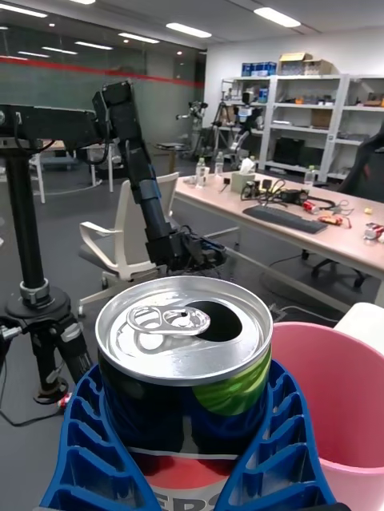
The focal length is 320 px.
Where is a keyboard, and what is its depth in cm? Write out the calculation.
Position in the image: (266, 213)
Endpoints: (247, 208), (323, 229)
Apparent size = √((323 − 247)² + (229 − 208)²) = 79 px
Physical size ≈ 43.1 cm
Distance = focal length × physical size ÷ apparent size = 320 × 43.1 ÷ 79 = 174.6 cm
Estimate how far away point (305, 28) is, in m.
5.828
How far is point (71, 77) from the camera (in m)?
6.201
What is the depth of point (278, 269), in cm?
282.4
